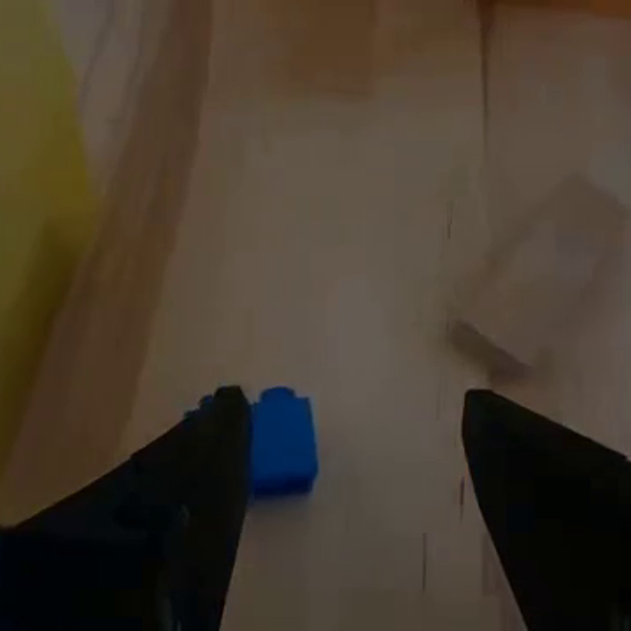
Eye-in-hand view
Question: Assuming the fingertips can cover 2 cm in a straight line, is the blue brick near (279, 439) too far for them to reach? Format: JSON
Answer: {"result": true}

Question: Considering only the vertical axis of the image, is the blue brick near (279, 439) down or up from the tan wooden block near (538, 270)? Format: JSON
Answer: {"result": "down"}

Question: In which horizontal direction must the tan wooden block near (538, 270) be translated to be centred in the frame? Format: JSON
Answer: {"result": "left"}

